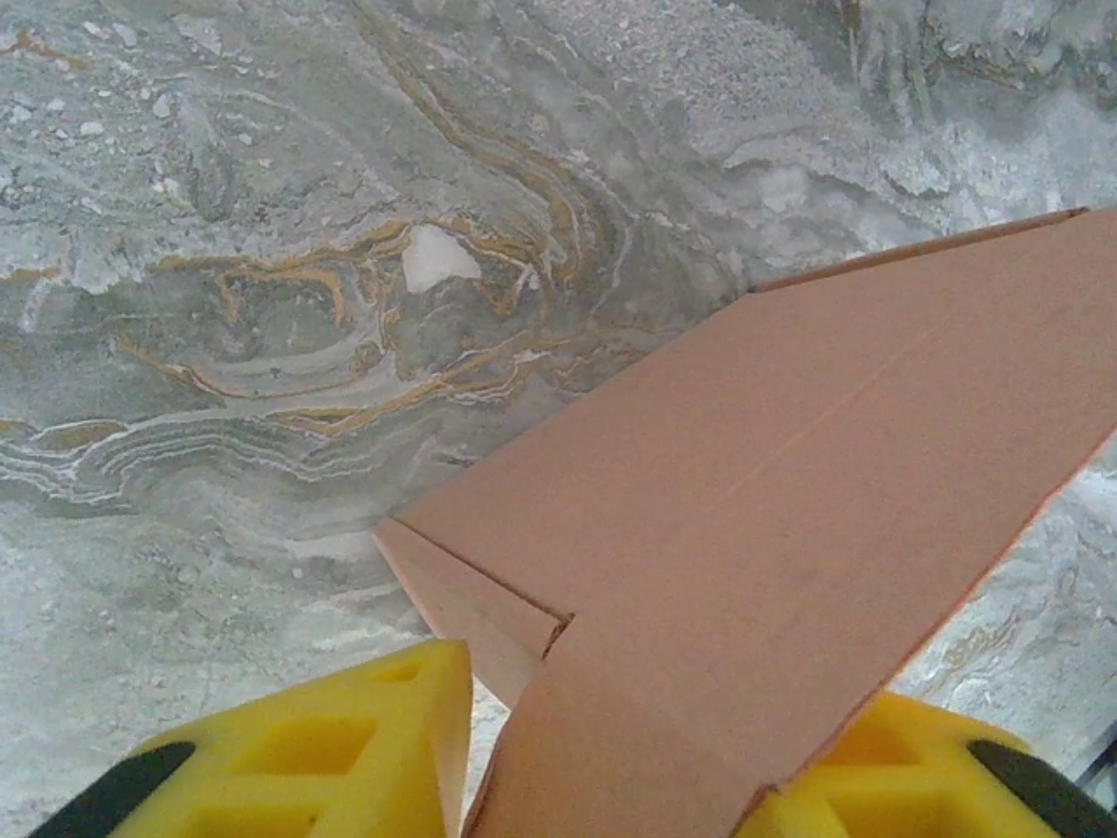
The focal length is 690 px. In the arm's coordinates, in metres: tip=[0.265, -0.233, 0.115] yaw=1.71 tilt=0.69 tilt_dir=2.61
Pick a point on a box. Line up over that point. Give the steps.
Box: at (692, 568)
Spot straight below the gripper: (576, 677)
Gap right in the image ≈ 0.014 m
Gap up in the image ≈ 0.015 m
Image right, in the arm's axes = (cos(yaw), sin(yaw)) = (cos(1.71), sin(1.71)) = (-0.139, 0.990)
Image up, in the arm's axes = (-sin(yaw), cos(yaw)) = (-0.990, -0.139)
Move = gap right × image right + gap up × image up = 0.014 × (-0.139, 0.990) + 0.015 × (-0.990, -0.139) = (-0.017, 0.012) m
Goal = tip + move = (0.265, -0.233) + (-0.017, 0.012) = (0.248, -0.221) m
Length of the move = √((-0.017)² + 0.012²) = 0.021 m
Already lined up (within 0.02 m)? 0.021 ≥ 0.02, so no
